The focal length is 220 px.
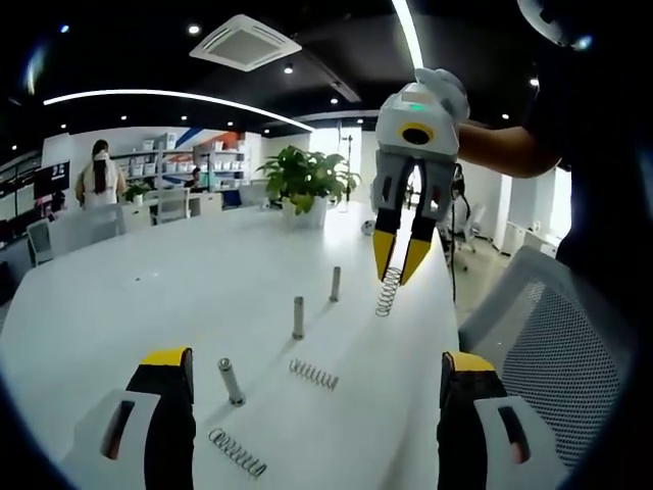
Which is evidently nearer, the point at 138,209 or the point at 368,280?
the point at 368,280

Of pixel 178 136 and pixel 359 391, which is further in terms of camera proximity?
pixel 178 136

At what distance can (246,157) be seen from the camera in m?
5.84

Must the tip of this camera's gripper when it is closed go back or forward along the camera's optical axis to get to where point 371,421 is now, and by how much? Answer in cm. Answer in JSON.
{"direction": "forward", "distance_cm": 3.5}

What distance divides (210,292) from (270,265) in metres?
0.16

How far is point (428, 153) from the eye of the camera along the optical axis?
165mm

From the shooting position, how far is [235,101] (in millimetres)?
3727

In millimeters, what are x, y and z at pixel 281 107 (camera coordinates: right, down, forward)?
(-1062, -3815, 4630)

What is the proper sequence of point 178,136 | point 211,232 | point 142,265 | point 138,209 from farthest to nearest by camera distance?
point 178,136 > point 138,209 > point 211,232 > point 142,265

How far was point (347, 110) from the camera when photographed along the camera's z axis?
14.479 feet

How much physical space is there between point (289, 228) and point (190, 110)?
216.62 inches

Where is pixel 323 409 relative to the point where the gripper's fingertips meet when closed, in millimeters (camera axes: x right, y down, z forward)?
(-2, 86, 48)

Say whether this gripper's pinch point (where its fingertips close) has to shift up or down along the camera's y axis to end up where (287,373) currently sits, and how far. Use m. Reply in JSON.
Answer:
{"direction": "down", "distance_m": 0.069}

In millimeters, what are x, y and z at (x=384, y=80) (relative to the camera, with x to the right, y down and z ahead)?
(1196, -3343, 3027)

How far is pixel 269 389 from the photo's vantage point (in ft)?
0.59

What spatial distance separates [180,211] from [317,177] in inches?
97.15

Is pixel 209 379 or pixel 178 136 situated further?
pixel 178 136

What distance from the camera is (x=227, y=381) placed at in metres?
0.14

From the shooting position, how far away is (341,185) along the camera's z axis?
83.0cm

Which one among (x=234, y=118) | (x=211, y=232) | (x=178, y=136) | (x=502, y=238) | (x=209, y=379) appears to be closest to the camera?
(x=209, y=379)

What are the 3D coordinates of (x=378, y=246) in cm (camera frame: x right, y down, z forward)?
(5.3, -0.7, 20.1)

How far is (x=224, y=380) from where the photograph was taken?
0.472 ft

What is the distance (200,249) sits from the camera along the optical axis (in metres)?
0.55

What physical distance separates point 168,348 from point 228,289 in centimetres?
16.9

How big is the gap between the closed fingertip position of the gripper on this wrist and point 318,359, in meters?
0.13

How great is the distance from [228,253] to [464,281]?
2.63 metres

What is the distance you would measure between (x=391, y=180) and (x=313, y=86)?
4842mm
